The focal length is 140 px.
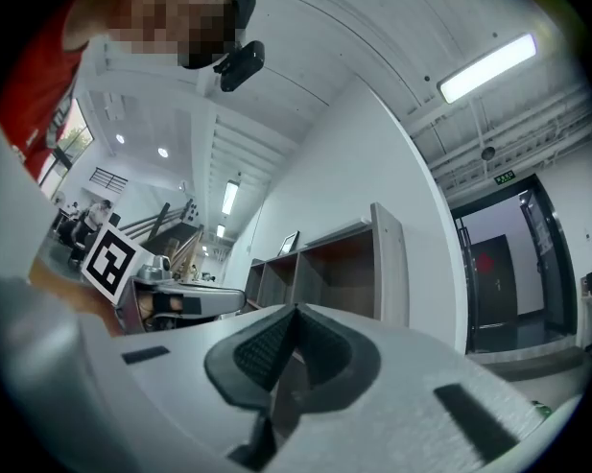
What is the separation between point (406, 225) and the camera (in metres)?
0.305

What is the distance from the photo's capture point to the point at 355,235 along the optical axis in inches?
11.10

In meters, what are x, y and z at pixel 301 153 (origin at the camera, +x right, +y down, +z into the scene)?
(0.060, -0.862, 1.388)

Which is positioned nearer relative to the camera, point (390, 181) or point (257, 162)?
point (390, 181)

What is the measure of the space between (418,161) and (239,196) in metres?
3.193

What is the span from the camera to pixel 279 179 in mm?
1855

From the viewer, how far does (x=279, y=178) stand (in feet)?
6.129

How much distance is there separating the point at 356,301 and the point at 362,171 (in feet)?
1.545

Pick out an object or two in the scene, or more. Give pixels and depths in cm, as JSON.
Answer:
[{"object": "shelf", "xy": [343, 270], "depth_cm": 44.9}]

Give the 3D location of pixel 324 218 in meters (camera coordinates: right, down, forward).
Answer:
(0.130, -0.082, 0.641)

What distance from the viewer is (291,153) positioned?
6.157 ft

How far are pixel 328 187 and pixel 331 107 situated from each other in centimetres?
111.0

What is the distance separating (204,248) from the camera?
4624mm

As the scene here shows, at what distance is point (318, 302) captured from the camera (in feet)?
1.383

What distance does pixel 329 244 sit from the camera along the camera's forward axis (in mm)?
351

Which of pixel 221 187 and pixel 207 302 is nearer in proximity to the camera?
pixel 207 302

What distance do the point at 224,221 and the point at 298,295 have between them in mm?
4433

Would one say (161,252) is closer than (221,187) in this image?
No
